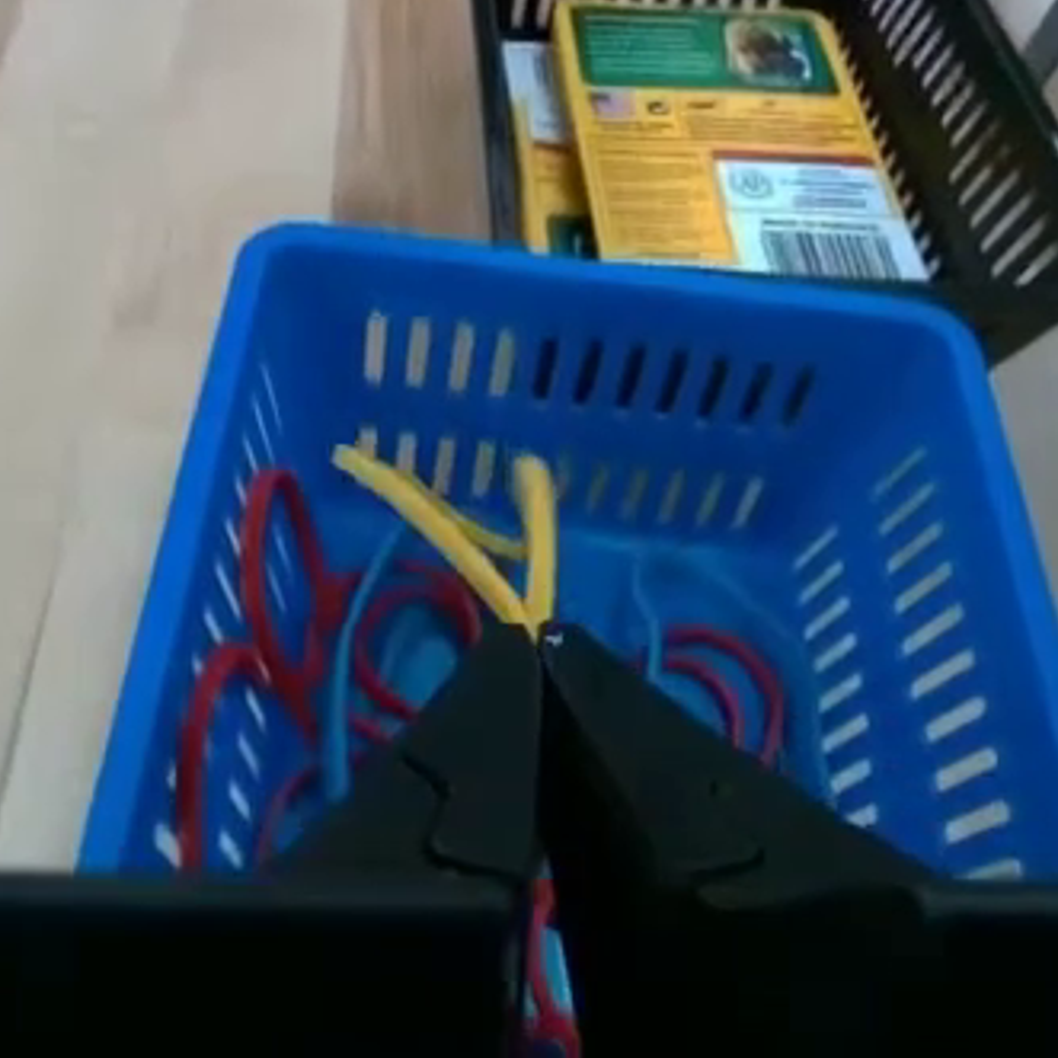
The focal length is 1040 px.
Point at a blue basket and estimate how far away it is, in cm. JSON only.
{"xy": [762, 423], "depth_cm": 17.6}
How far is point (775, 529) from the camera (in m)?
0.193
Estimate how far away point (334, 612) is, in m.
0.175
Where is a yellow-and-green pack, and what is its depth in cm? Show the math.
Pixel: (733, 167)
Edge pixels: (575, 133), (878, 147)
Span in pixels = sqrt((878 - 575)^2 + (147 - 133)^2) = 303 px
Real span: about 7.0 cm
Depth = focal length * real span / span in pixels = 1040 * 7.0 / 303 = 24.0 cm
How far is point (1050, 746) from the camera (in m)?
0.124
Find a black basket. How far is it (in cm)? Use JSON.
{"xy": [1024, 247], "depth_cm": 19.8}
